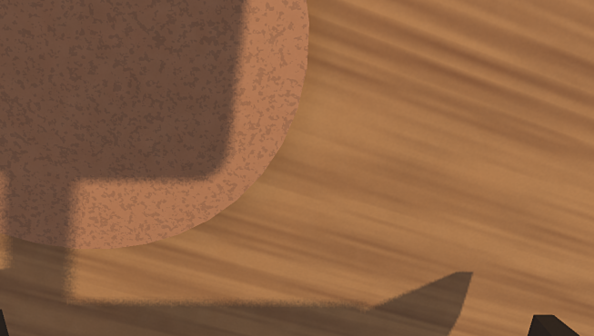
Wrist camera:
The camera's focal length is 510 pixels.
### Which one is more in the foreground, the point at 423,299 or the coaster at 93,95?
The coaster at 93,95.

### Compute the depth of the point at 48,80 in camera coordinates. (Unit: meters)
0.095 metres.

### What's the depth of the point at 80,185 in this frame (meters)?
0.106 metres.

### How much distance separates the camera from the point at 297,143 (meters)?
0.108 metres.

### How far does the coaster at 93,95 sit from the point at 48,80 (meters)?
0.008 metres.

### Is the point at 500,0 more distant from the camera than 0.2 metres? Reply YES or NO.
NO.

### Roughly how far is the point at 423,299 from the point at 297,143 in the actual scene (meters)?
0.056 metres.

